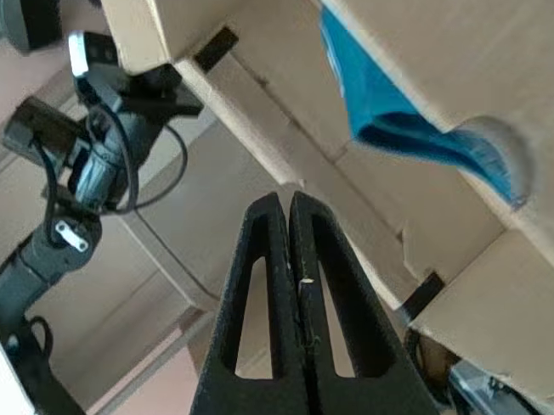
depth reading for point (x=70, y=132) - 0.518 meters
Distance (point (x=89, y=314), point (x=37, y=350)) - 0.641 meters
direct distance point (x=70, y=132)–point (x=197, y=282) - 0.423 meters
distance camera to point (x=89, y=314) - 1.208 meters
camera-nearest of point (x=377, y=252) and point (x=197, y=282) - point (x=377, y=252)
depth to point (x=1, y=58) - 1.026 meters
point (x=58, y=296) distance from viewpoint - 1.182 meters
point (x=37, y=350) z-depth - 0.592 meters
